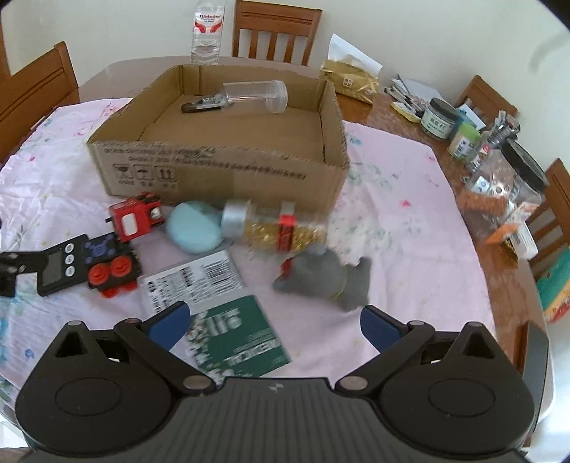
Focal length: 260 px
In this image, point (412,152) is behind the green-and-white packet at (235,335) by roughly 24.1 cm.
In camera coordinates, point (273,339) has a depth of 16.4 cm.
Seen from the camera, point (140,117) lies at a depth of 28.2 cm.
